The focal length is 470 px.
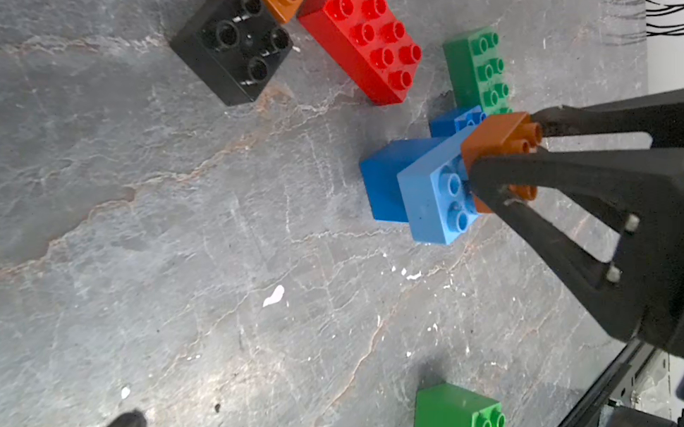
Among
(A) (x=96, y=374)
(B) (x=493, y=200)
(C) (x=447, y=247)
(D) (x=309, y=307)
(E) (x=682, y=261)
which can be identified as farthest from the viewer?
(C) (x=447, y=247)

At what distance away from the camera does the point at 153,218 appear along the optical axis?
0.176 meters

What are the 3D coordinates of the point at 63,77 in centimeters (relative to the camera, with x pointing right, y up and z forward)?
(-8.8, 4.1, 15.3)

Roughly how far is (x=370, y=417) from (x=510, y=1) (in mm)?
294

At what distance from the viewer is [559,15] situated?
1.352 ft

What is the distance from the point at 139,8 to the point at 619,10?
0.571 m

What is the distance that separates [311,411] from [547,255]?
0.128 m

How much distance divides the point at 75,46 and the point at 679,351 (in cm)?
21.1

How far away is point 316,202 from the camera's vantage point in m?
0.227

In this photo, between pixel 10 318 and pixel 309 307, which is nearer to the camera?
pixel 10 318

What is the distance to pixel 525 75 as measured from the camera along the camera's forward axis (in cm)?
37.2

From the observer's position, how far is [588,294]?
0.169 m

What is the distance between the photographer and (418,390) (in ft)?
0.947

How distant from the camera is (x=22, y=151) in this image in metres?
0.148

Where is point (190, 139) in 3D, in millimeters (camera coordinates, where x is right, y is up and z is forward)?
(-57, 27, 182)

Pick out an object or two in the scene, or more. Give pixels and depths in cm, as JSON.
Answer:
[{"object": "light blue brick", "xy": [434, 194], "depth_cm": 19.8}]

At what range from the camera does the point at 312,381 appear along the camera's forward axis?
0.232m

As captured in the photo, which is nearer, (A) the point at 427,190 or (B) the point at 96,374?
(B) the point at 96,374
